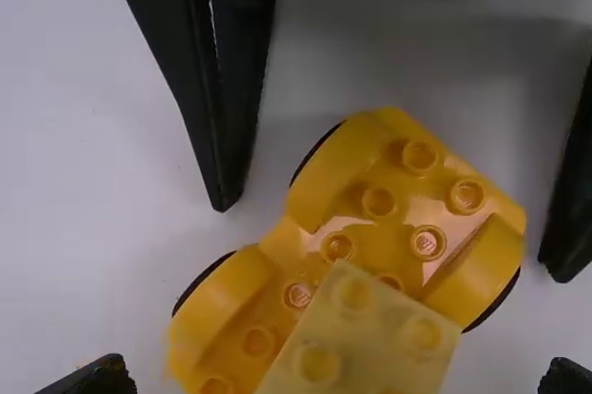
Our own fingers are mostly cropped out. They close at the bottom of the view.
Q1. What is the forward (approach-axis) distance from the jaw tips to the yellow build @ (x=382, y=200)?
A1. roughly 3.3 cm

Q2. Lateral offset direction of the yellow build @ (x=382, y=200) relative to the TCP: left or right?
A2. right

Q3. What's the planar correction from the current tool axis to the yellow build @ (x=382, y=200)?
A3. right: 1.3 cm; up: 3.0 cm

